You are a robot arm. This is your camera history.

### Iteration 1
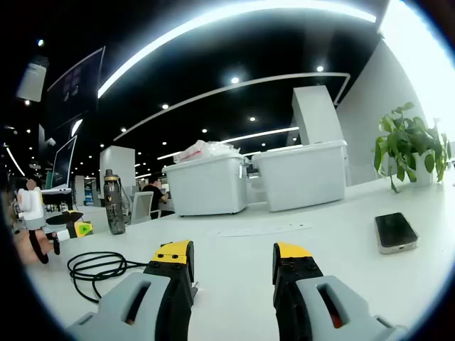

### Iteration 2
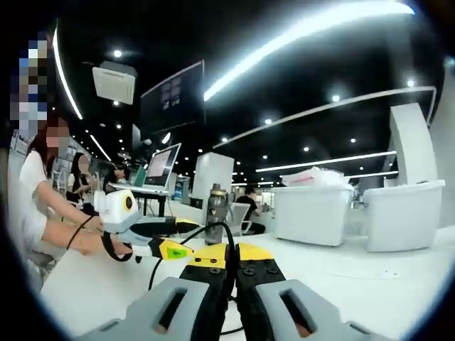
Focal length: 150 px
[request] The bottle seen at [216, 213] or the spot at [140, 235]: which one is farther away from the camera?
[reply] the bottle seen at [216, 213]
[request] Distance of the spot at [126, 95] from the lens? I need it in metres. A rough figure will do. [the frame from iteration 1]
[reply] 2.4 metres
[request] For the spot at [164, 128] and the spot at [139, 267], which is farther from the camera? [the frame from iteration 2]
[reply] the spot at [164, 128]
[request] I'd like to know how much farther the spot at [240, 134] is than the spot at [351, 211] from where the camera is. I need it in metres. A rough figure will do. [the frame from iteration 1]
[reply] 5.0 metres
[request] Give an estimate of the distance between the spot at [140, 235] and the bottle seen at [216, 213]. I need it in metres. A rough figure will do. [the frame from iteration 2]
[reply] 0.3 metres
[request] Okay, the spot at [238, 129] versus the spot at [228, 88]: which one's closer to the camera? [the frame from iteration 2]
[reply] the spot at [228, 88]
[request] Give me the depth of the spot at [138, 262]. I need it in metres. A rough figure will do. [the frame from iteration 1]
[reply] 0.2 metres
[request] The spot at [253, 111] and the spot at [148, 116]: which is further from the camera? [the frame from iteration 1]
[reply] the spot at [253, 111]
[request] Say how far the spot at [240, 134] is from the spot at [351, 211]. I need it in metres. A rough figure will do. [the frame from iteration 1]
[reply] 5.2 metres
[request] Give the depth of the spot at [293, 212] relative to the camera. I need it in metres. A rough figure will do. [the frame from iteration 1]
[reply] 0.5 metres
